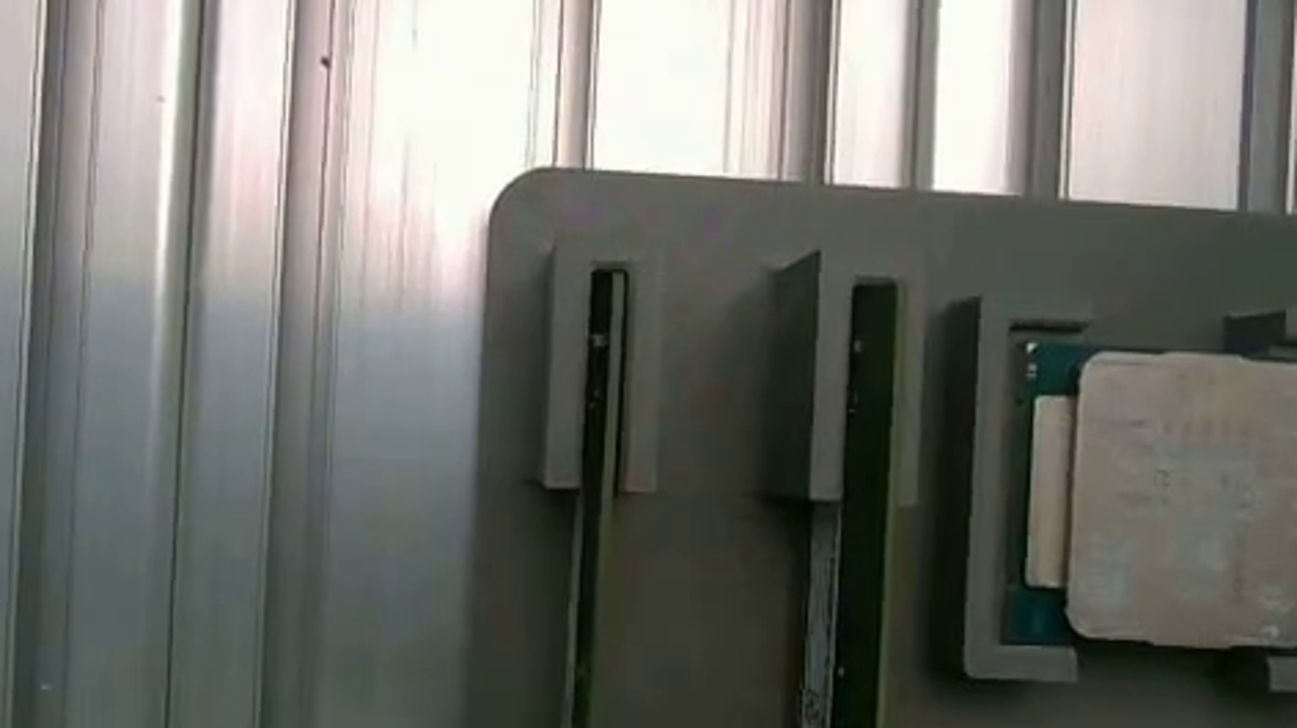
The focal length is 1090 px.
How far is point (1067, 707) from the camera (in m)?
0.171
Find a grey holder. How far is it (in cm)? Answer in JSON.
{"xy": [707, 646], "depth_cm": 16.9}
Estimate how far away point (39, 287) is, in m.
0.175
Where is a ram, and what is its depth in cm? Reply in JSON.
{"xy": [586, 592], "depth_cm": 15.6}
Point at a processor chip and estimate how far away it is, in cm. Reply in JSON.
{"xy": [1188, 495], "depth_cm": 15.9}
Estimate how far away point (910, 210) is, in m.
0.173
